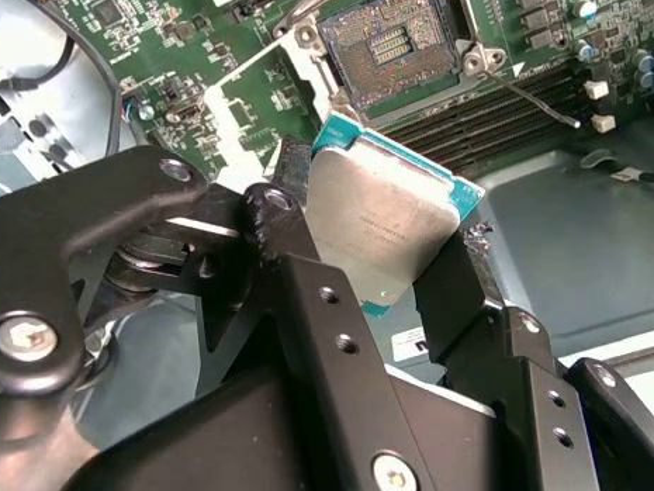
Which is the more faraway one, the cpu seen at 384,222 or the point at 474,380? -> The cpu seen at 384,222 is further away.
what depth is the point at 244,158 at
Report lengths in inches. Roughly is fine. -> Around 13 inches.
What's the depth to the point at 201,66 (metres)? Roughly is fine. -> About 0.29 metres from the camera.
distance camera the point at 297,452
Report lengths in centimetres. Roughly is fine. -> The depth is 7 centimetres.
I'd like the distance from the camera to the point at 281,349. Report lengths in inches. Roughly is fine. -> 3 inches.
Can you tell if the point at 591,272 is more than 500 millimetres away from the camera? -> nope
